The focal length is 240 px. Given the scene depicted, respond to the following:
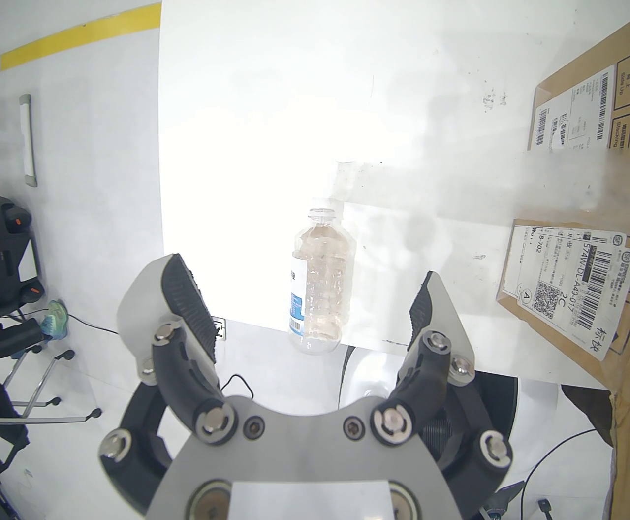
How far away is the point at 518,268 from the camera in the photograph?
234 millimetres

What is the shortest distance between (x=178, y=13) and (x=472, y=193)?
42.4 cm

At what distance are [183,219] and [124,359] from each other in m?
1.474

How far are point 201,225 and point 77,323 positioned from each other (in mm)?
1656

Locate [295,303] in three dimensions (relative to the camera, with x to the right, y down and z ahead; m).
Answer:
(-0.014, 0.046, 0.270)

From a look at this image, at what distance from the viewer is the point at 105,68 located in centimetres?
93.4

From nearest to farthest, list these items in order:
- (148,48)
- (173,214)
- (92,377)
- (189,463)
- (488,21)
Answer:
1. (189,463)
2. (488,21)
3. (173,214)
4. (148,48)
5. (92,377)

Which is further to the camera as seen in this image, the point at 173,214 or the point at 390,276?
the point at 173,214

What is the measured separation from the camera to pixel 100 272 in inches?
47.50

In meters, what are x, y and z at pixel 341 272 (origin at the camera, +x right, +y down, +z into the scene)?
(0.041, 0.012, 0.282)

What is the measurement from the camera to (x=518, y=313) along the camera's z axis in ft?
0.744

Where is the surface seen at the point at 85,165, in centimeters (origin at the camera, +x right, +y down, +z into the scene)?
(-107.3, -47.2, 106.9)

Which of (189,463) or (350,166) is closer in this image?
(189,463)

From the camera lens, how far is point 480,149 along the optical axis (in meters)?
0.242

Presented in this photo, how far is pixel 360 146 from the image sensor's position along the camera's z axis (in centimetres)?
26.7

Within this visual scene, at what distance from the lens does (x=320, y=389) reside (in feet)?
3.560

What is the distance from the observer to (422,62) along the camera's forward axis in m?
0.234

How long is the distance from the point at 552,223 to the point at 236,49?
0.382m

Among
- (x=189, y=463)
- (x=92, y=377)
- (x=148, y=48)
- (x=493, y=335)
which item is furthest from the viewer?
(x=92, y=377)

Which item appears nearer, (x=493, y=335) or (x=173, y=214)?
(x=493, y=335)

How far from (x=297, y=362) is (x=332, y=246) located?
3.097ft

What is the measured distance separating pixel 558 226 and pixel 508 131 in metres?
0.118

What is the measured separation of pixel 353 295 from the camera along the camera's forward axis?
31.2 cm
